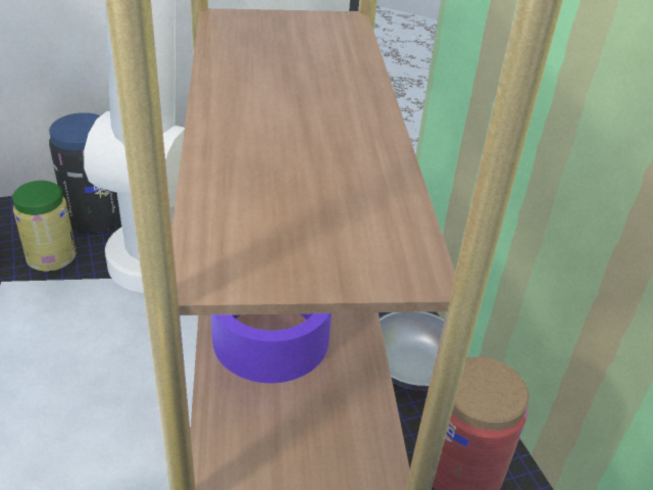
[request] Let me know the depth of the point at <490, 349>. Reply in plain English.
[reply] Maybe 118.1 cm.
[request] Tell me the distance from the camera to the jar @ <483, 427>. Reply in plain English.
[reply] Around 65.3 cm.
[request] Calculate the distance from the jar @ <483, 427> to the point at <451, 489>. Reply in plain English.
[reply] approx 10.0 cm
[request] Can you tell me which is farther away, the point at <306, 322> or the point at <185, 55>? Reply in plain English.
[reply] The point at <185, 55>, it's more distant.
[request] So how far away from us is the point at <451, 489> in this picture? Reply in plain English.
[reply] Estimated at 71.5 cm.
